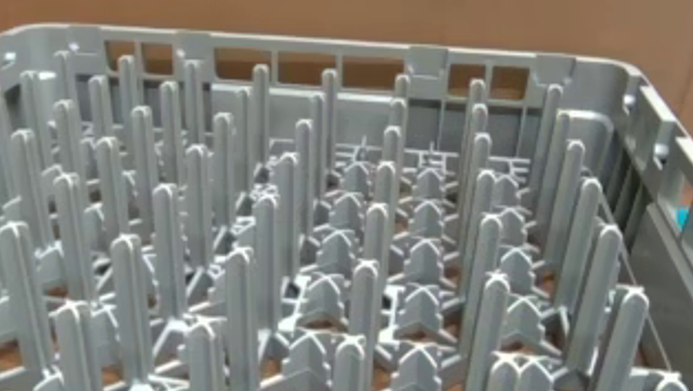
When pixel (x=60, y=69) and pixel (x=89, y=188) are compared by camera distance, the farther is pixel (x=60, y=69).
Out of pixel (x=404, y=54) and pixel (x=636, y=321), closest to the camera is pixel (x=636, y=321).
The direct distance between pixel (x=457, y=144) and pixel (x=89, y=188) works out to 11 inches.
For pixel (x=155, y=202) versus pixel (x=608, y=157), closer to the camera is pixel (x=155, y=202).
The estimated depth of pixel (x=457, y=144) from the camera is 23 inches.
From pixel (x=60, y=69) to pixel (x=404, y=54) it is 11 inches.
